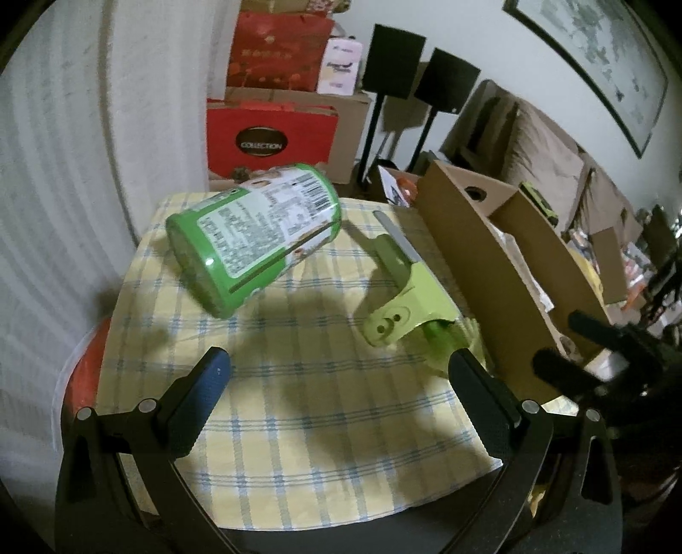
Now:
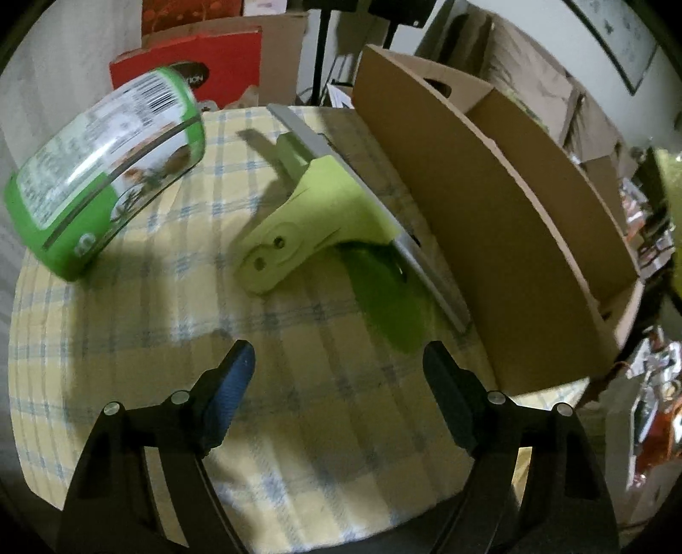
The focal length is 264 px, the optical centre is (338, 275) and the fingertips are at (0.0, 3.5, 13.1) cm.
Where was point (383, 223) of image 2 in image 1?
[451, 309]
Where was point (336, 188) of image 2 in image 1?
[429, 287]
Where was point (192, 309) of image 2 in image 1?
[334, 352]
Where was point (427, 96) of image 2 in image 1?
[470, 211]
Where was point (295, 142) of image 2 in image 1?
[393, 243]
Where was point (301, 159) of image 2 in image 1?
[398, 259]
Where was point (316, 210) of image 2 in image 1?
[419, 300]
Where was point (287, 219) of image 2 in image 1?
[402, 304]
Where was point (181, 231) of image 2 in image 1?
[317, 297]
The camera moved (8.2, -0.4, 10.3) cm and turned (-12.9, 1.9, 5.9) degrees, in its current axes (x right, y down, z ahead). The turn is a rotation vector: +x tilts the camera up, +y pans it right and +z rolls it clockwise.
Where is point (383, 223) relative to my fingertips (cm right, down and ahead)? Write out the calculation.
Match in image 1: (451, 309)
Lens distortion: too large to triangulate
Depth by eye ≈ 16.4 cm
Right of the camera = (x - centre x) * depth / focal length = (383 - 338) * 16.4 / 264 = 2.8 cm
Down from the camera = (y - centre y) * depth / focal length = (223 - 275) * 16.4 / 264 = -3.2 cm
From the fingertips = (right, down, depth) - fingertips = (2.8, -3.2, 16.4) - (0.0, 3.5, 13.1) = (2.8, -6.7, 3.3) cm
Would closing now pinch that exact spot? no
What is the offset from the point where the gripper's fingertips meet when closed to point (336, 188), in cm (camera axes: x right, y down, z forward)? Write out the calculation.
Match in image 1: (429, 287)
Lens distortion: small
Corrected for the turn = (429, 287) rotated by (12.9, -1.9, -5.9) degrees = (419, 218)
Shift in x = 419 - 336 = 83 px
Pixels from centre = 419 - 338 = 81 px
Depth = (focal length * move right - pixels from centre * move ahead) / shift = (264 * 8.2 - 81 * 10.3) / 83 = (2164.8 - 834.3) / 83 = 1330.5 / 83 = 16.0 cm
Right of the camera ≈ -0.1 cm
Down from the camera ≈ -5.5 cm
From the fingertips = (right, down, depth) - fingertips = (-0.1, -5.5, 16.0) - (0.0, 3.5, 13.1) = (-0.1, -9.0, 2.9) cm
Would closing now pinch that exact spot? no
